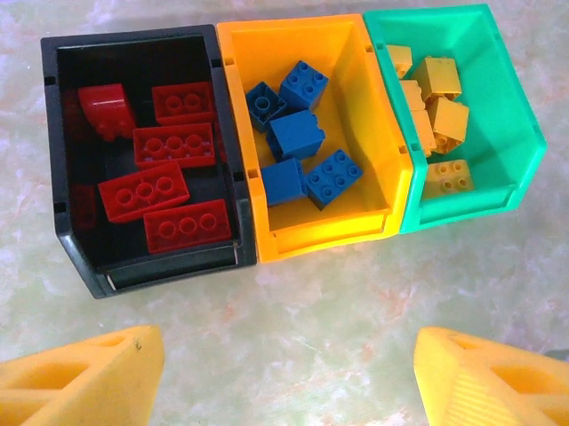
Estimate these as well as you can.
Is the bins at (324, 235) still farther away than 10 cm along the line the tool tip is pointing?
Yes
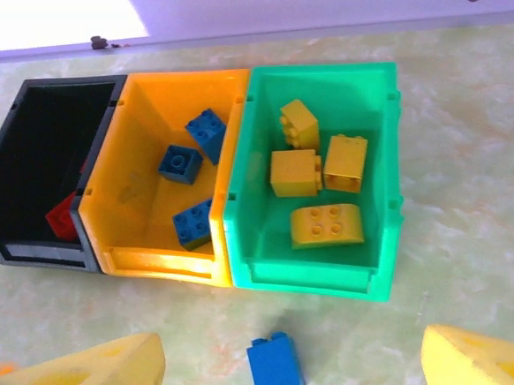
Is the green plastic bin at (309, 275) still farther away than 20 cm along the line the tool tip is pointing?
No
